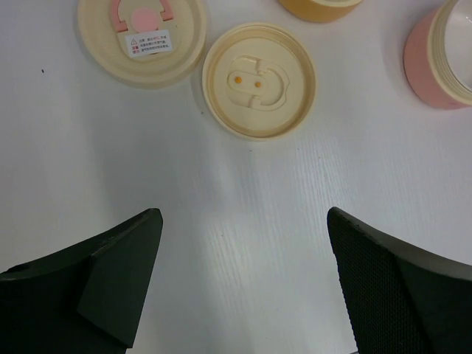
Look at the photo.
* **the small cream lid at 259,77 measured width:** 114 millimetres
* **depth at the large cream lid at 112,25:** 260 millimetres
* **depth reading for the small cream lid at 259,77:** 293 millimetres
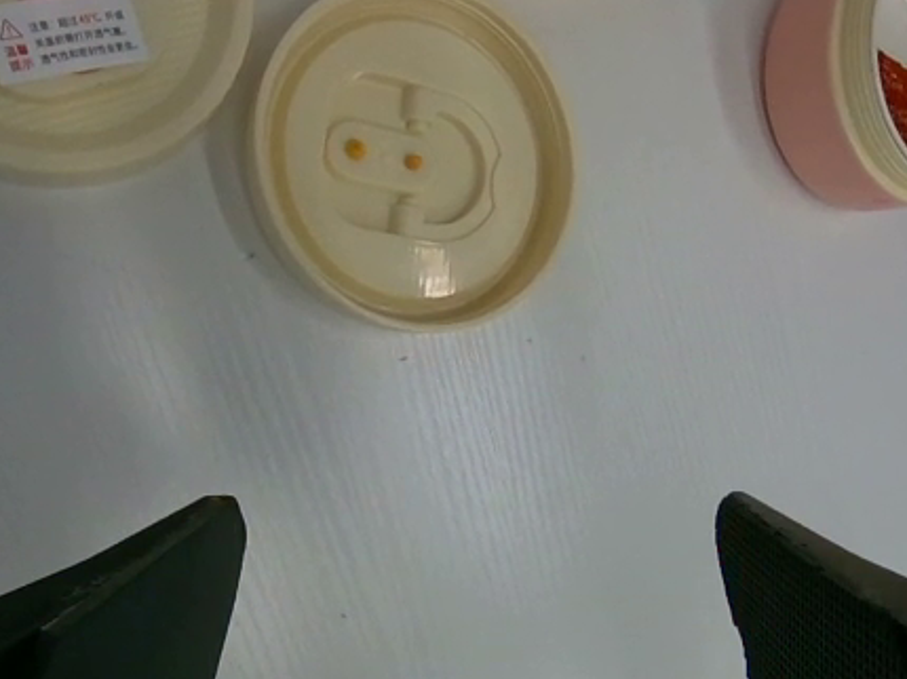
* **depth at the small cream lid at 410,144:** 281 millimetres
